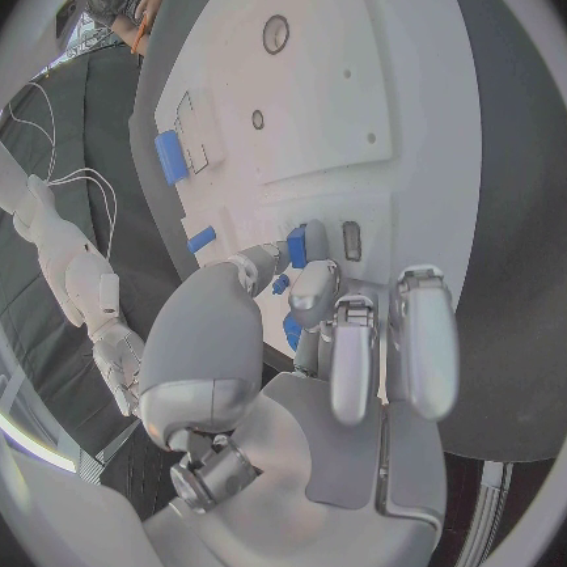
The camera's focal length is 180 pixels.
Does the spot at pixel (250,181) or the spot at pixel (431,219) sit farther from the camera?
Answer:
the spot at pixel (250,181)
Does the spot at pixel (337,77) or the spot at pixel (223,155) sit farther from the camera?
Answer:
the spot at pixel (223,155)
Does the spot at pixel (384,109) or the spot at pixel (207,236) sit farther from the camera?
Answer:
the spot at pixel (207,236)
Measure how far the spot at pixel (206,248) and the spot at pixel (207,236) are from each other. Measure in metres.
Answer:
0.055 metres
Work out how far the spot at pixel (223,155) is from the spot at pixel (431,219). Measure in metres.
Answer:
0.183 metres
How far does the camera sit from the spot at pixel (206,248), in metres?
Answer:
0.270 metres
